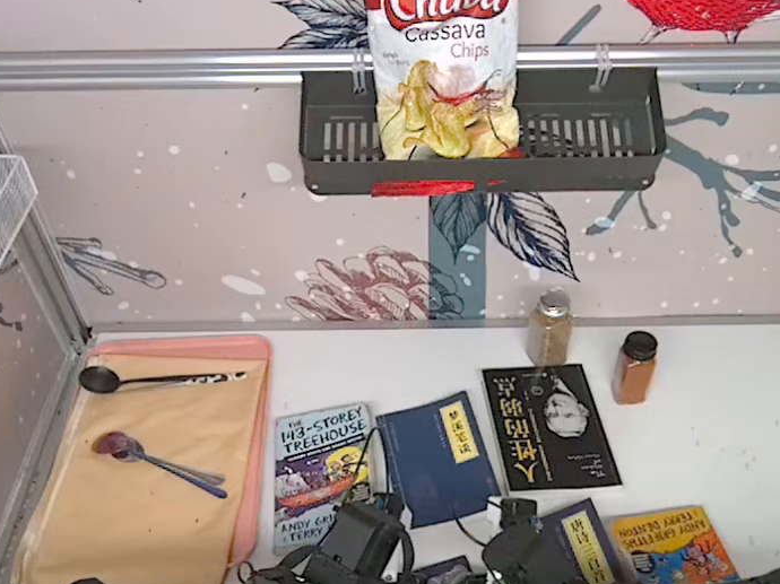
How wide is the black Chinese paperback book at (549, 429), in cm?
14.5
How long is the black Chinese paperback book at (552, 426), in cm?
20.5
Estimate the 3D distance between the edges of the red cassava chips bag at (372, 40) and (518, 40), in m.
0.15
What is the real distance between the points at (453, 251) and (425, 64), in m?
0.38
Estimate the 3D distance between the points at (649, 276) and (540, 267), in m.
0.16
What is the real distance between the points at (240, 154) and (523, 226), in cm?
40.4
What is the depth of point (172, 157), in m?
1.08
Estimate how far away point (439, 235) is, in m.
1.18
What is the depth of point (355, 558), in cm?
73.7
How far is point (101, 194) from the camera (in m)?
1.11
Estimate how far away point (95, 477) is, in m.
1.07
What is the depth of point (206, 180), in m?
1.10
